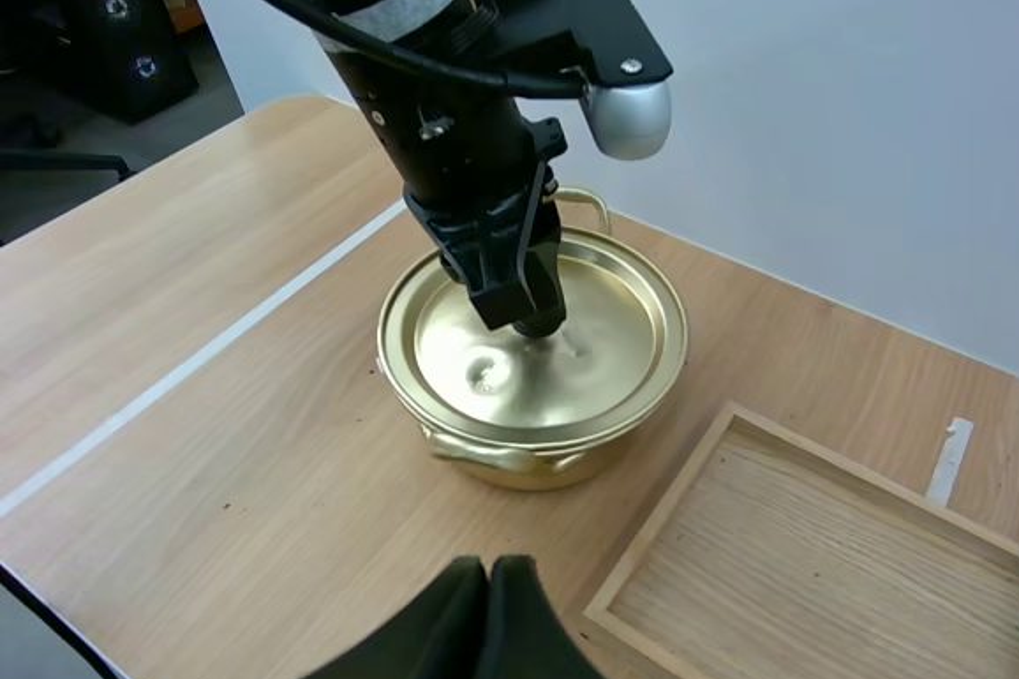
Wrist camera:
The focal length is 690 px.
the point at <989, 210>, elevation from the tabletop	106 millimetres
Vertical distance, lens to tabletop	346 millimetres
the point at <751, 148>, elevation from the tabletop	94 millimetres
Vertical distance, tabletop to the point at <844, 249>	45 millimetres
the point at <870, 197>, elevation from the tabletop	89 millimetres
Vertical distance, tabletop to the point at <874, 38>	181 millimetres
